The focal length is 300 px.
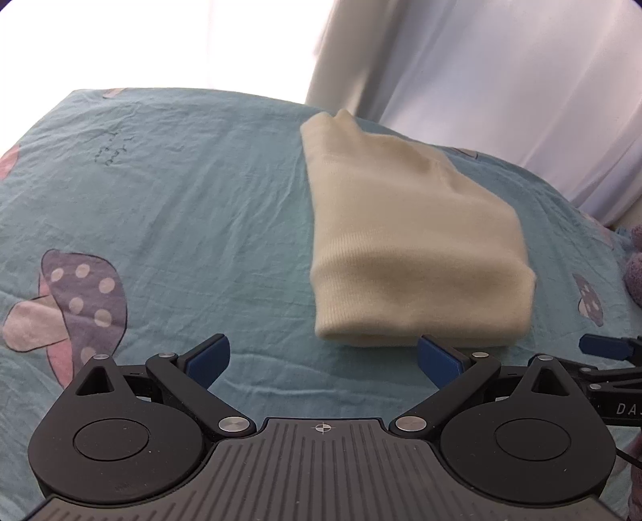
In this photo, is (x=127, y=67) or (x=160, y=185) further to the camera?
(x=127, y=67)

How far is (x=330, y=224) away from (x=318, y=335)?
8.5 cm

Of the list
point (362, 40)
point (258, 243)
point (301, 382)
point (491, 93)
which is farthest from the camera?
point (491, 93)

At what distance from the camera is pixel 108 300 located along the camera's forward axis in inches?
7.52

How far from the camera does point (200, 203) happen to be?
0.267 meters

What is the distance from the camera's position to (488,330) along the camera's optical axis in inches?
8.20

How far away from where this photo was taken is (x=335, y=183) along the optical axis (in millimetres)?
250

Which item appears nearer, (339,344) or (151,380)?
(151,380)

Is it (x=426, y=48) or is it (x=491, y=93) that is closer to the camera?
(x=426, y=48)

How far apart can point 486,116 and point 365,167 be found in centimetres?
38.2

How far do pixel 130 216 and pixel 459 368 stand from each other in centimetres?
28.6

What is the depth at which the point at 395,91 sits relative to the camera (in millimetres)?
453

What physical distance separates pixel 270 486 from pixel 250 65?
0.523 meters

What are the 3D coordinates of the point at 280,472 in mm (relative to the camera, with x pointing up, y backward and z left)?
(-39, -46, 8)

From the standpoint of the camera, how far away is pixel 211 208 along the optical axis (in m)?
0.266

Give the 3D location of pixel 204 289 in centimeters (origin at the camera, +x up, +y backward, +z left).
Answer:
(-1.8, -21.9, 9.1)

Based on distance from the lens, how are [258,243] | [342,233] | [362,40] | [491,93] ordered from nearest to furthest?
[342,233] → [258,243] → [362,40] → [491,93]

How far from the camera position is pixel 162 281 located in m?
0.214

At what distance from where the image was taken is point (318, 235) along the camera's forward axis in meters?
0.228

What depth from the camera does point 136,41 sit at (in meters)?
0.329

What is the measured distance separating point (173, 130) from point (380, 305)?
0.334 m

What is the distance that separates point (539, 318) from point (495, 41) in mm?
445

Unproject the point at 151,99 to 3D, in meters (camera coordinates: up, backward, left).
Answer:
(0.260, -0.360, 0.267)
